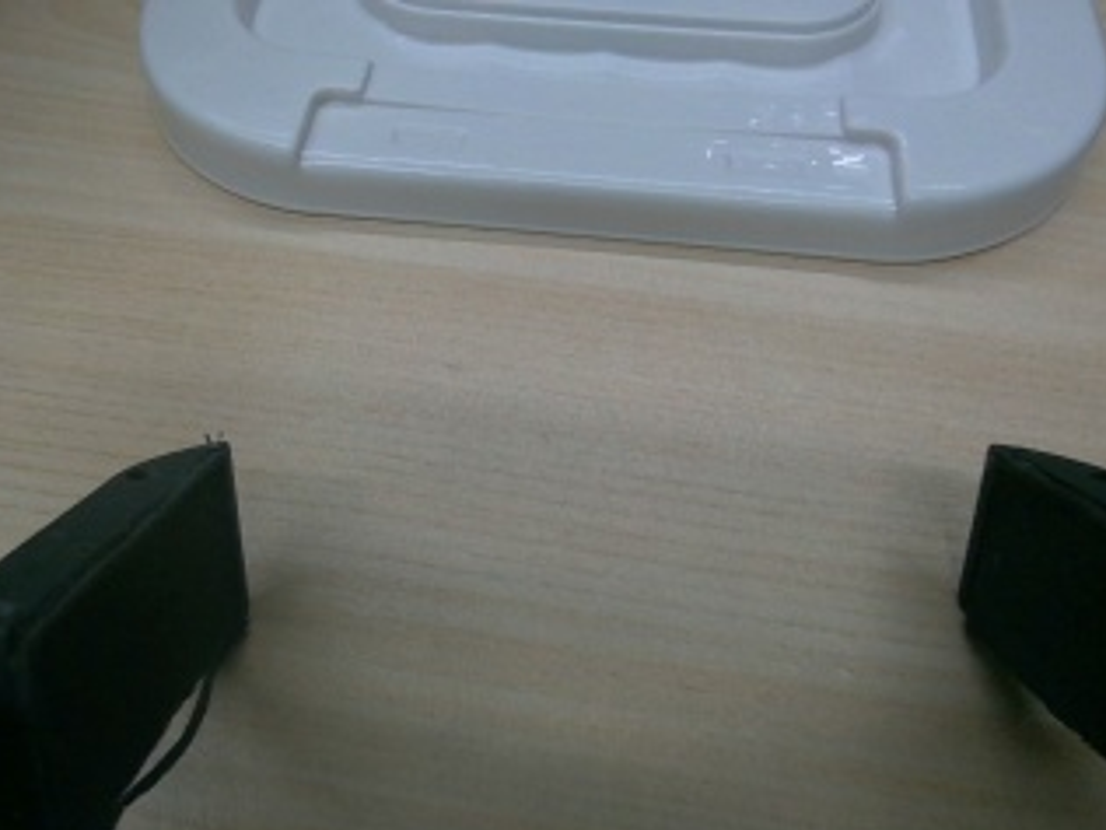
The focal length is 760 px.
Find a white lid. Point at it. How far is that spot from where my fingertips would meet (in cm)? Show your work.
Where the fingertips would meet: at (590, 464), depth ≈ 11.2 cm
White lid: at (631, 106), depth ≈ 13.2 cm
Ahead = object depth − fingertip depth = 13.2 − 11.2 = 2.0 cm
Right of the fingertips ≈ 0.9 cm
Down from the fingertips ≈ -6.1 cm
Distance = √(ahead² + right² + down²) = √(2.0² + 0.9² + (-6.1)²) = 6.5 cm
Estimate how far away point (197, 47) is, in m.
0.13
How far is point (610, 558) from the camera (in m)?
0.10
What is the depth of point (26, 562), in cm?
5.8
